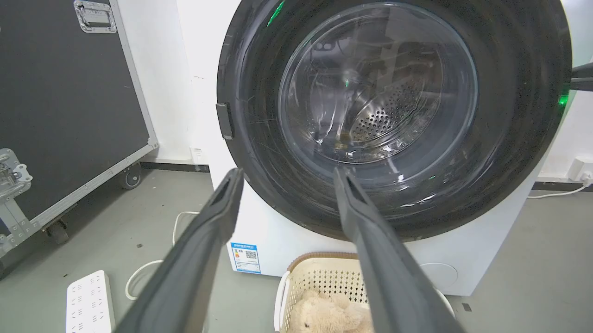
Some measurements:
How far does the camera sit from the black wheeled flight case @ (65, 106)? Answer in metres. Just the number. Answer: 0.722
Looking at this photo, what's the depth of the spot at (498, 255)? Answer in metres. Just the number. Answer: 0.659
How far is the spot at (506, 158) from where the picture was taken? Answer in metres. Just the number. Answer: 0.319
the camera and the spot at (543, 191) less than 2 meters apart? (Y/N) Answer: Y
How far from the spot at (543, 191) is the black wheeled flight case @ (65, 106)? Answer in metres. Just the number. Answer: 1.857
From the viewpoint of this shot, is the spot at (157, 70) under 2 meters away? (Y/N) Answer: Y
What's the range from the camera to the spot at (495, 111)? Answer in metres. Just the number. Answer: 0.309
